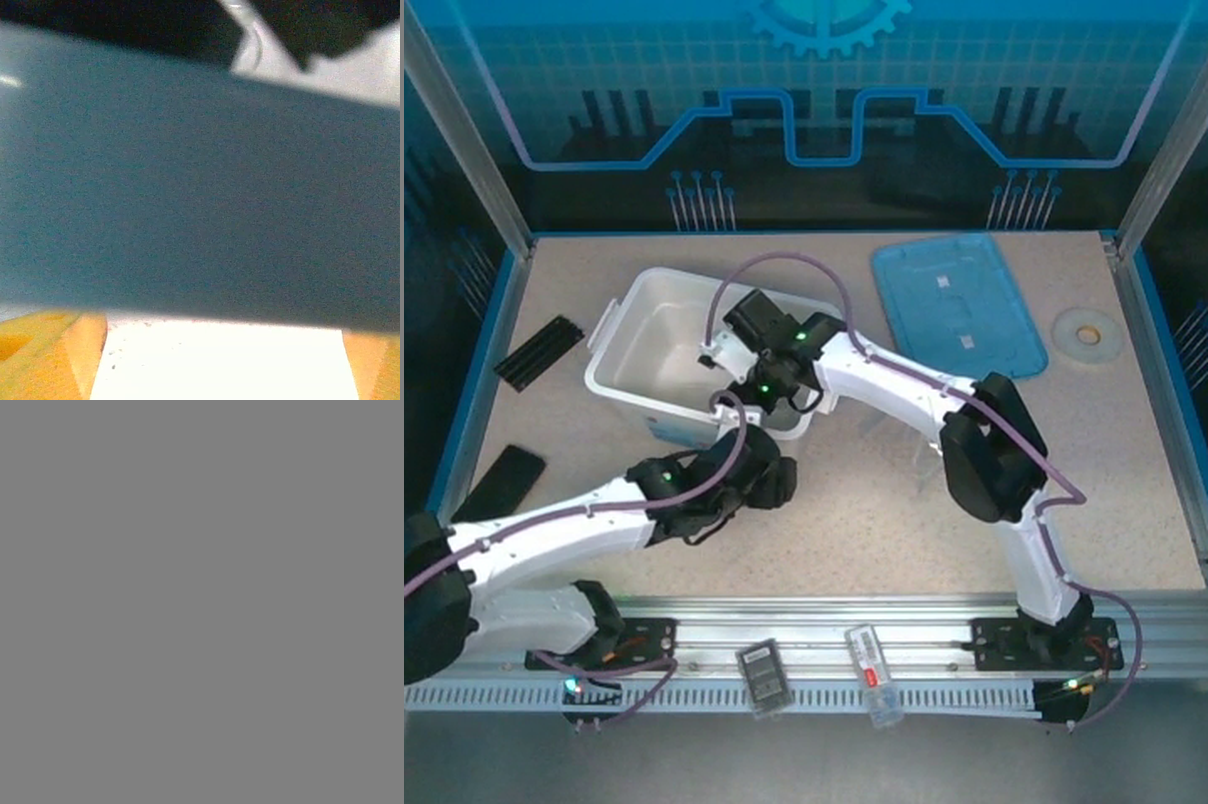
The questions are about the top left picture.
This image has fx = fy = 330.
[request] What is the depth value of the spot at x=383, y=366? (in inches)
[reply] ~2.7 inches.
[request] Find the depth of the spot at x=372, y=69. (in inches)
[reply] ~9.0 inches.
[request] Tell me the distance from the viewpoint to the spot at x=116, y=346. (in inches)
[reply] ~6.7 inches.
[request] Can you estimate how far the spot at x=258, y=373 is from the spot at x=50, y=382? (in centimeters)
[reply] ~13.7 centimeters.
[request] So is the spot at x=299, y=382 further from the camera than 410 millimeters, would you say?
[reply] No.
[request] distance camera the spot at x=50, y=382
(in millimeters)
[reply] ~68 millimeters.
